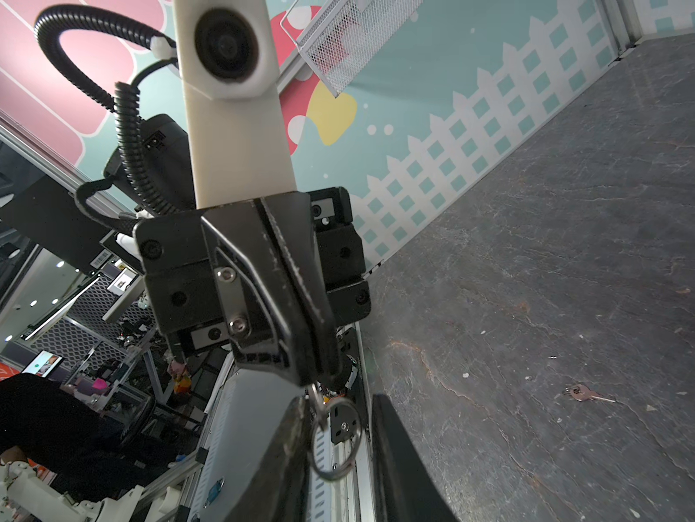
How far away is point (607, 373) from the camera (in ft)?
0.937

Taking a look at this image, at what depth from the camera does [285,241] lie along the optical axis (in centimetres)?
9.6

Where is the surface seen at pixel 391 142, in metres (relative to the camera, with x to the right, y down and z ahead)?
(0.097, -0.250, 0.650)

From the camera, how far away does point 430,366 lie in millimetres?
430

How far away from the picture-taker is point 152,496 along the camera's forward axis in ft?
2.421

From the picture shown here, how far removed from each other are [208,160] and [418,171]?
62.5cm

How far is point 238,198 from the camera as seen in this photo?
0.133 meters

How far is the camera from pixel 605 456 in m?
0.255

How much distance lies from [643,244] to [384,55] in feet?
1.673

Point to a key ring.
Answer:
(333, 436)

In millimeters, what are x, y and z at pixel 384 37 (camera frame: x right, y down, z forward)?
(57, -325, 442)

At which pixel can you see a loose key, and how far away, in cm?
(584, 394), 28.8 cm

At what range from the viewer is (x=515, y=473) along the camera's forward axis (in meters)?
0.290

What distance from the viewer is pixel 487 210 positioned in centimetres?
55.0

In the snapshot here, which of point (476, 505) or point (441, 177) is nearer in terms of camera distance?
point (476, 505)

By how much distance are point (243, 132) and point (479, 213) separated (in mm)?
526

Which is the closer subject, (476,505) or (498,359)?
(476,505)

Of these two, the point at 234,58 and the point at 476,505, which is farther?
the point at 476,505

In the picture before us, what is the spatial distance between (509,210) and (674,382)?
1.014ft
